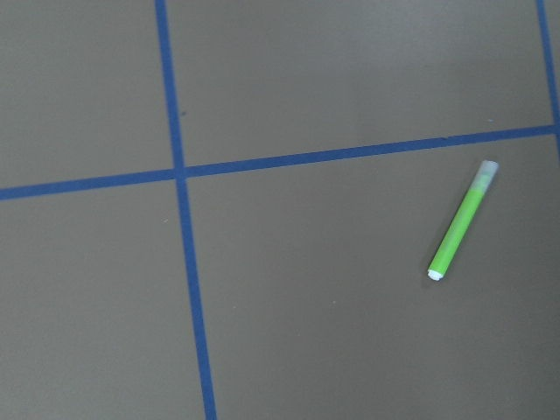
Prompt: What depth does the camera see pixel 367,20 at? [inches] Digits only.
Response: 16.3

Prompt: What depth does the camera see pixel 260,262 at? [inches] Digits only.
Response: 15.2

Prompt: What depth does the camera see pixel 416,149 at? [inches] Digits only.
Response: 16.3

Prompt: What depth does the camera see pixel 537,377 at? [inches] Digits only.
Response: 16.6

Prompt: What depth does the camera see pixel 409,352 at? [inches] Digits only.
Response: 15.9

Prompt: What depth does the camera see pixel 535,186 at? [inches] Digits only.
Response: 17.0

